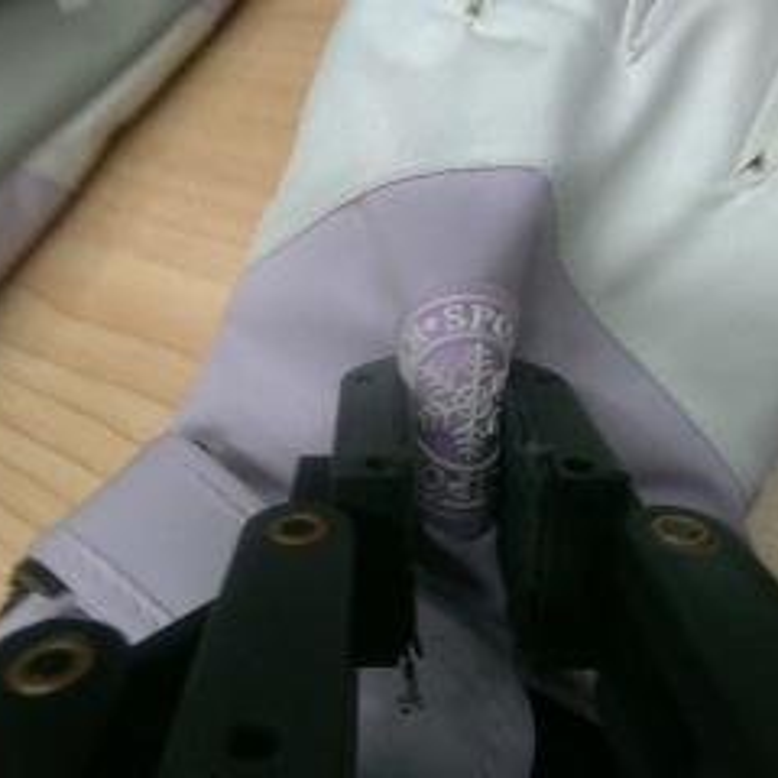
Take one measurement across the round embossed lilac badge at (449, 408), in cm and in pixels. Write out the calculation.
Real size ≈ 3.1 cm
Edges: (435, 527), (463, 292)
Apparent size = √((463 − 435)² + (527 − 292)²) = 237 px
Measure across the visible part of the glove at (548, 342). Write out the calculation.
Real size ≈ 8.5 cm
Edges: (282, 188), (765, 467)
Apparent size = √((765 − 282)² + (467 − 188)²) = 558 px
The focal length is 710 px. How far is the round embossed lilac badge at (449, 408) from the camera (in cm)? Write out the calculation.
Distance from the camera = focal length × real size / apparent size = 710 × 3.1 / 237 = 9.3 cm
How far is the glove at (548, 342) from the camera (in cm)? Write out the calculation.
Distance from the camera = focal length × real size / apparent size = 710 × 8.5 / 558 = 10.8 cm
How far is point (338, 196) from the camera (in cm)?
10.4
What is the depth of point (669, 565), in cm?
6.4
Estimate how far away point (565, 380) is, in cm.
9.4
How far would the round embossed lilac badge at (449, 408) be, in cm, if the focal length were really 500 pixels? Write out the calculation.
Distance from the camera = focal length × real size / apparent size = 500 × 3.1 / 237 = 6.5 cm
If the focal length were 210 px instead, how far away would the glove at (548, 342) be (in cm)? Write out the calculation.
Distance from the camera = focal length × real size / apparent size = 210 × 8.5 / 558 = 3.2 cm
